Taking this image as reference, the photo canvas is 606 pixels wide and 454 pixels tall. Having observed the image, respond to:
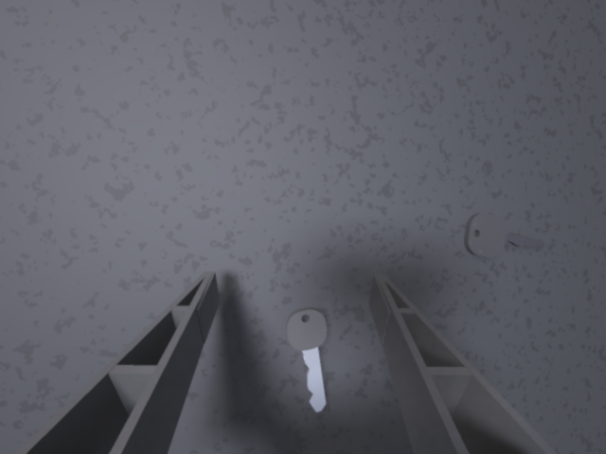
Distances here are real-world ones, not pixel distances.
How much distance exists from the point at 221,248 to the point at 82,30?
110 mm

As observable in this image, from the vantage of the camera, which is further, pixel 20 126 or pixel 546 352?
pixel 546 352

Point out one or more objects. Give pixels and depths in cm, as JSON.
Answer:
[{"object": "key", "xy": [309, 344], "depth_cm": 13.3}]

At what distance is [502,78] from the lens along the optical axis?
0.156m

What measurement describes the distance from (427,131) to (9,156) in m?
0.193

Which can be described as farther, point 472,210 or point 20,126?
point 472,210

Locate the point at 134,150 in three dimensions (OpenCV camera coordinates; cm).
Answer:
(-7.5, -3.4, 12.1)

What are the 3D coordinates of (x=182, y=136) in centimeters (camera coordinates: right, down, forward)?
(-5.5, -4.1, 12.4)

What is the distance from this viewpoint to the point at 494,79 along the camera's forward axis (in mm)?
155

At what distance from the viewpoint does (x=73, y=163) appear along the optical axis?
0.117m

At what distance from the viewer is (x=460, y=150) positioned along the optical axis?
15.1cm

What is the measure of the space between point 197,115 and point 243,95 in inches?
0.94

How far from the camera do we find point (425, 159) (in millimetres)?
147

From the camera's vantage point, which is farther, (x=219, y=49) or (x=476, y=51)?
(x=476, y=51)

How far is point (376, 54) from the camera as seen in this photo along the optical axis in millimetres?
141

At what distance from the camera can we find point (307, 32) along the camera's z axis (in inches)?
5.29

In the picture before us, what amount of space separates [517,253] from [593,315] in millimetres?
70

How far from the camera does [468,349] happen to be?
15.4 cm
